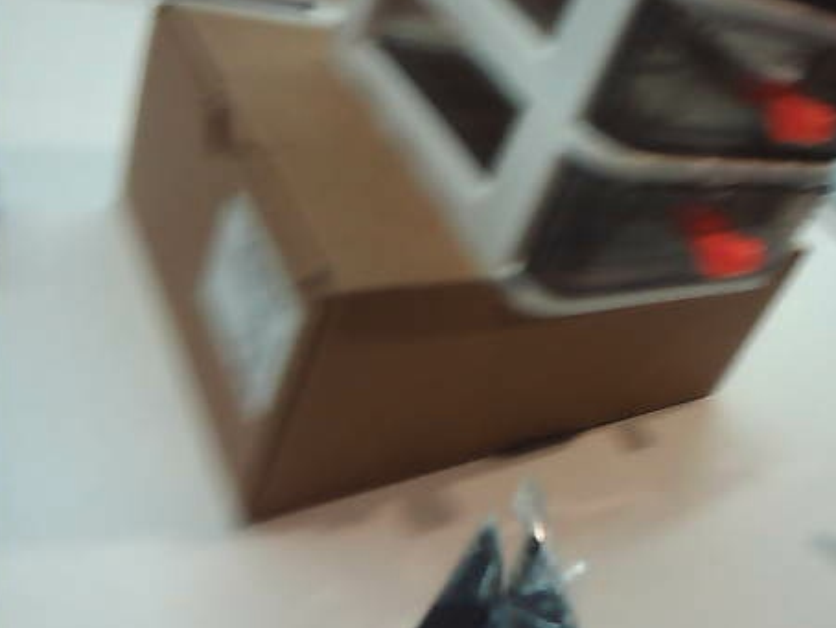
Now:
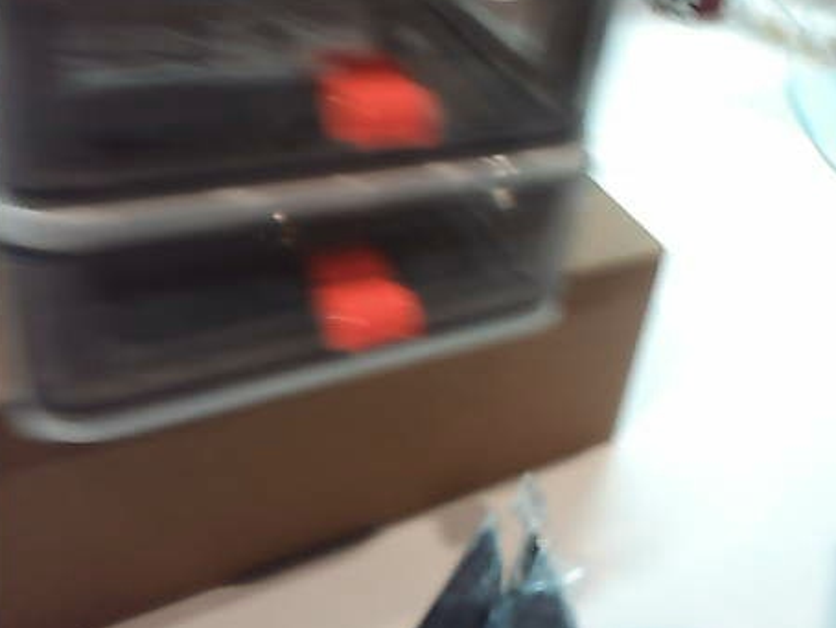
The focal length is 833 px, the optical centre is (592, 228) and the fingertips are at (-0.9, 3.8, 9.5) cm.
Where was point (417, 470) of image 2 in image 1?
[617, 391]
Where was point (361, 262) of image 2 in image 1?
[720, 221]
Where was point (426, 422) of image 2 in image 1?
[645, 354]
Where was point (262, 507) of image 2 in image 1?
[539, 398]
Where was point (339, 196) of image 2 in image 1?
[745, 173]
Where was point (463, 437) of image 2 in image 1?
[652, 371]
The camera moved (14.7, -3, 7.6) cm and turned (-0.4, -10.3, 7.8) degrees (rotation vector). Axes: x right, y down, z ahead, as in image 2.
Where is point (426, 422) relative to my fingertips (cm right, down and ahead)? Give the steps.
In image 1: (645, 354)
Lens distortion: small
Without the rotation = (645, 354) rotated by (0.4, 10.3, -7.8) degrees = (815, 333)
Shift in x = 815 - 426 = 389 px
Pixels from centre = 815 - 592 = 223 px
Depth = (focal length * move right - pixels from centre * move ahead) / shift = (833 * 14.7 - 223 * 7.6) / 389 = (12245.1 - 1694.8) / 389 = 10550.3 / 389 = 27.1 cm
Right of the camera = (x - centre x) * depth / focal length = (426 - 592) * 27.1 / 833 = -5.4 cm
Down from the camera = (y - centre y) * depth / focal length = (422 - 228) * 27.1 / 833 = 6.3 cm
From the fingertips = (right, down, depth) - fingertips = (-5.4, 6.3, 27.1) - (-0.9, 3.8, 9.5) = (-4.5, 2.5, 17.6) cm
Is that point where the fingertips would close? no
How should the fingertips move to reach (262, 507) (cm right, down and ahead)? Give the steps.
In image 1: (539, 398)
Lens distortion: small
Without the rotation = (539, 398) rotated by (0.4, 10.3, -7.8) degrees = (712, 389)
Shift in x = 712 - 262 = 450 px
Pixels from centre = 712 - 592 = 120 px
Depth = (focal length * move right - pixels from centre * move ahead) / shift = (833 * 14.7 - 120 * 7.6) / 450 = (12245.1 - 912) / 450 = 11333.1 / 450 = 25.2 cm
Right of the camera ~ -9.8 cm
Down from the camera ~ 8.3 cm
From the fingertips = (right, down, depth) - fingertips = (-9.8, 8.3, 25.2) - (-0.9, 3.8, 9.5) = (-8.9, 4.5, 15.7) cm
Is that point where the fingertips would close? no
